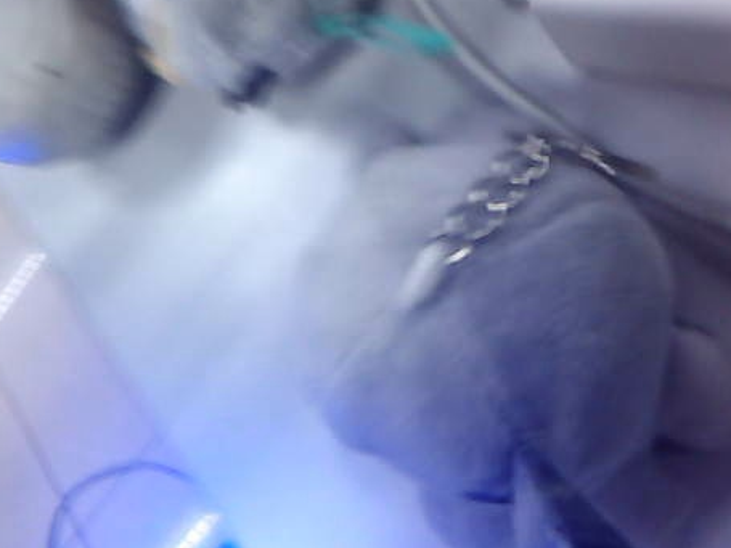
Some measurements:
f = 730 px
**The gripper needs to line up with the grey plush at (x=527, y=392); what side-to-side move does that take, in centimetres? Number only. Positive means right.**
4.1

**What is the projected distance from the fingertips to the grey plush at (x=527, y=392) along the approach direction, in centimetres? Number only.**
0.9

